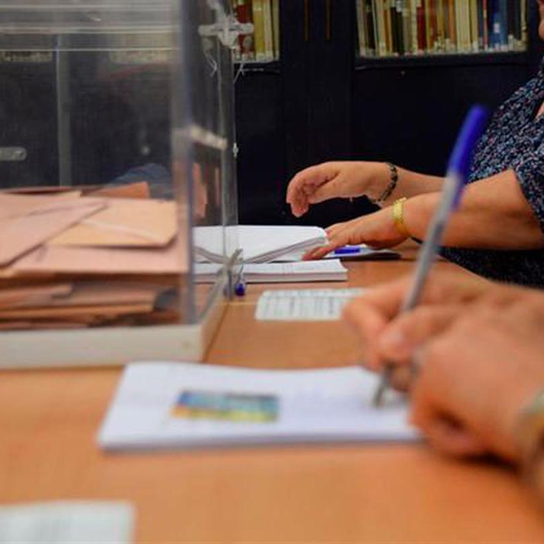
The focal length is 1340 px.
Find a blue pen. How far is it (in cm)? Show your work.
Pixel: (441, 216)
Edge pixels: (375, 404), (481, 106)
Apparent size = √((481 - 375)² + (404 - 106)²) = 316 px
Physical size ≈ 14.3 cm
Distance from the camera = focal length × physical size / apparent size = 1340 × 14.3 / 316 = 60.6 cm
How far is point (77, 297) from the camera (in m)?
0.756
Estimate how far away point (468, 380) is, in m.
0.571
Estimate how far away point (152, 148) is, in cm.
87.2
